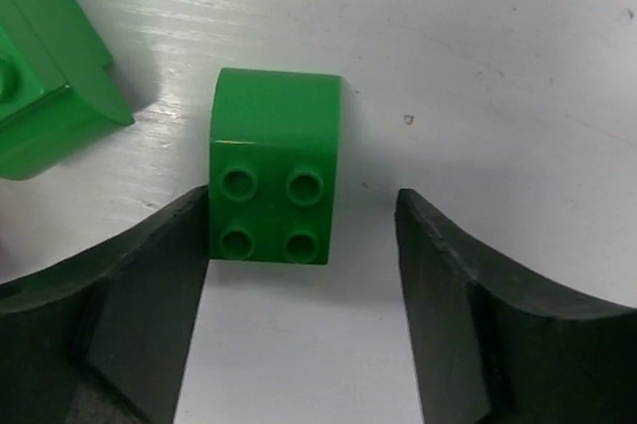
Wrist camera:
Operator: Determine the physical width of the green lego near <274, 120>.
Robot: 2.9 cm
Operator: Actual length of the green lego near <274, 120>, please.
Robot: 4.8 cm
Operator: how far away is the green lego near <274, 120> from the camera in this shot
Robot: 12.2 cm
